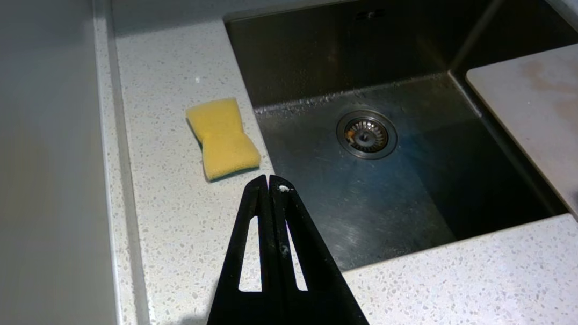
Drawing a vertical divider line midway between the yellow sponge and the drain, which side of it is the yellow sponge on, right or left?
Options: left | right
left
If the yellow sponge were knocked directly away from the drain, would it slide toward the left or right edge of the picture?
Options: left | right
left
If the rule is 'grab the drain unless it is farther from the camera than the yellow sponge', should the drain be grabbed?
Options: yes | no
no
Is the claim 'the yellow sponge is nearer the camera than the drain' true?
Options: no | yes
yes
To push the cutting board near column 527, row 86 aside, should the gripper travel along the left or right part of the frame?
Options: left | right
right
